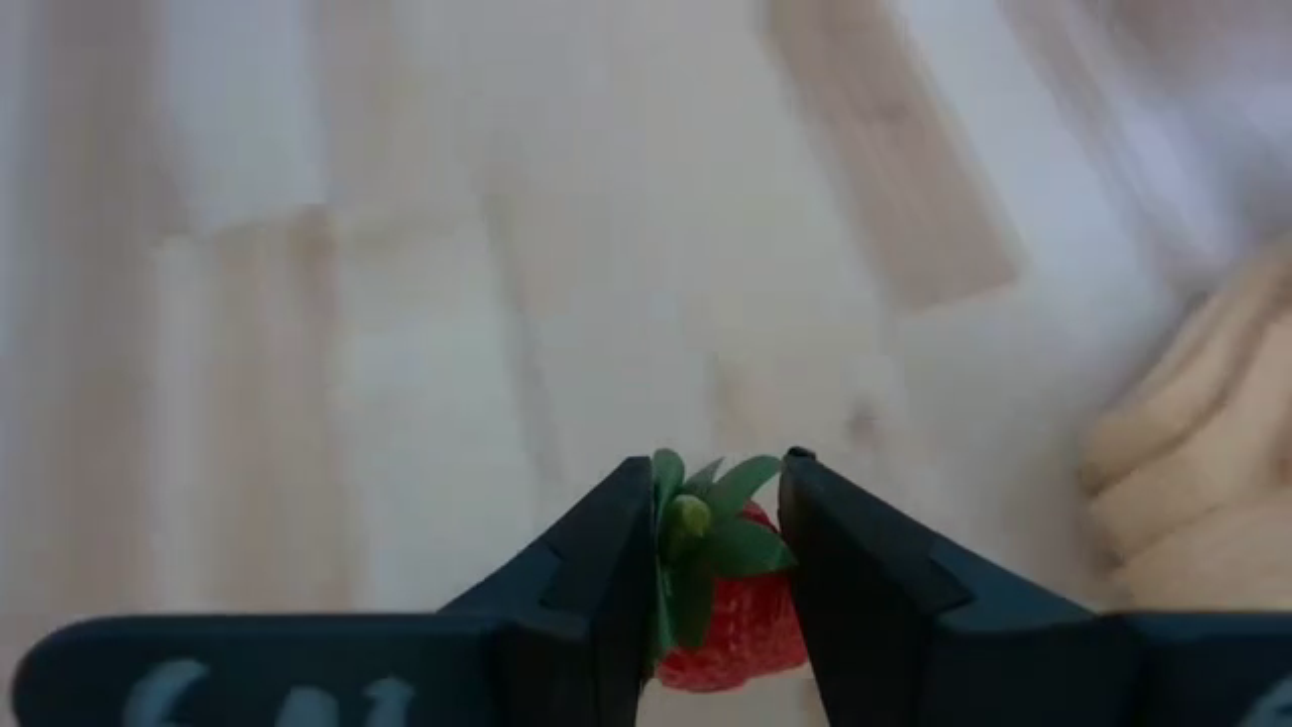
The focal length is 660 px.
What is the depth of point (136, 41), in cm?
20.2
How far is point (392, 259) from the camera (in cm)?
17.4
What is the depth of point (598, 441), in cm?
15.6
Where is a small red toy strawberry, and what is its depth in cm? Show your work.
Location: (729, 639)
Opposite edges: (729, 471), (729, 687)
Size in the image = 687 - 471 = 216 px
Actual size ≈ 3.4 cm
Distance = focal length × actual size / size in the image = 660 × 3.4 / 216 = 10.4 cm
